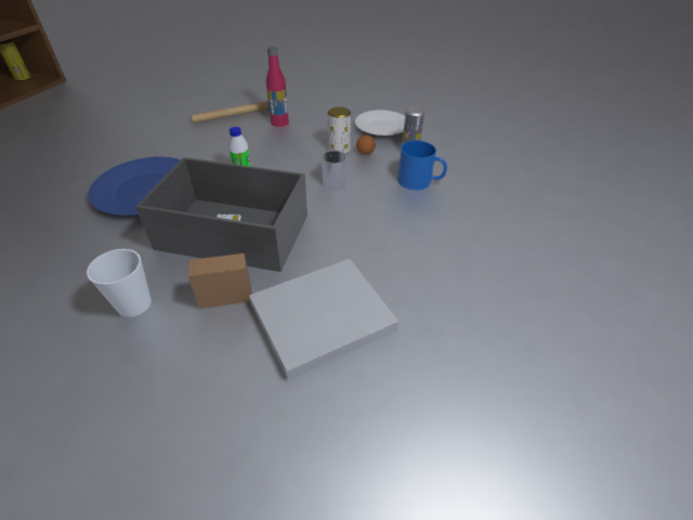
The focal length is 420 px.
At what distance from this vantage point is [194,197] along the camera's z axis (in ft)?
3.49

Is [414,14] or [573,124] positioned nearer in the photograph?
[573,124]

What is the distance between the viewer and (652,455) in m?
0.63

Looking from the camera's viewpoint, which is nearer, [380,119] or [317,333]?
[317,333]

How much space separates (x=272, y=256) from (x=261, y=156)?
1.580 ft

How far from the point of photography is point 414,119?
1162 millimetres

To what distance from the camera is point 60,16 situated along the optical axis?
2229mm

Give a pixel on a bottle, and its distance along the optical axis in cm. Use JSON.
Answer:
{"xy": [276, 90], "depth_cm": 128.9}

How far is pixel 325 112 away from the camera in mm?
1455

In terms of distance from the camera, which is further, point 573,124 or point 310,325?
point 573,124

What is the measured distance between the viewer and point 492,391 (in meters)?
0.70

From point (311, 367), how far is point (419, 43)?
5.895 ft

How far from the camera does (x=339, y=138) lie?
120.6cm

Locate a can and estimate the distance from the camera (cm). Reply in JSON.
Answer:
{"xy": [413, 124], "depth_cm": 117.1}

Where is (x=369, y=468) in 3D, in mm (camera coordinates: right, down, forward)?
(34, 304, 614)

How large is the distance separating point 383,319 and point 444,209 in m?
0.41

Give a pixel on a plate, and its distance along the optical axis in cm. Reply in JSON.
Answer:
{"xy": [380, 122], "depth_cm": 139.3}

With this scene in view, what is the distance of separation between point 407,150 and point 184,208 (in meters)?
0.59

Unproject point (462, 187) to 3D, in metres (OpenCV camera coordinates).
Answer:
(0.314, -0.194, 1.135)

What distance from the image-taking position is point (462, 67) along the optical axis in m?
1.78
